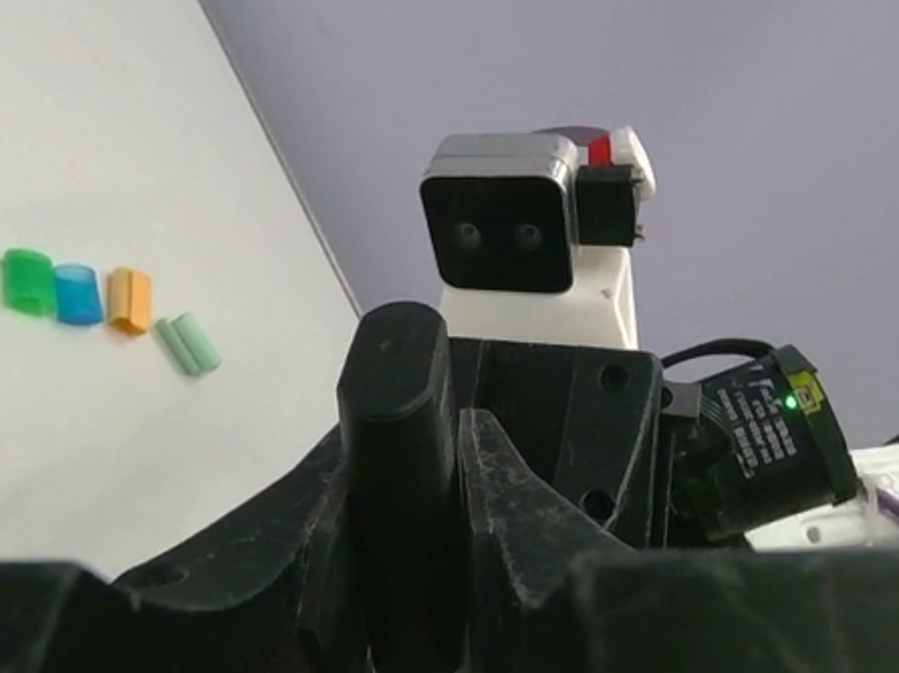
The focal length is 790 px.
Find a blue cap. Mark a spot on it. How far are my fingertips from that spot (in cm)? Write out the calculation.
Where the fingertips would meet: at (418, 417), depth ≈ 14.9 cm
Blue cap: at (73, 279), depth ≈ 43.3 cm
Forward = object depth - fingertip depth = 43.3 - 14.9 = 28.4 cm
Right of the fingertips ≈ -20.1 cm
Down from the fingertips ≈ -4.5 cm
Total distance = sqrt(forward^2 + right^2 + down^2) = sqrt(28.4^2 + (-20.1)^2 + (-4.5)^2) = 35.1 cm
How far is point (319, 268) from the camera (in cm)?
73.1
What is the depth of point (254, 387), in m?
0.56
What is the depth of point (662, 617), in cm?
3.3
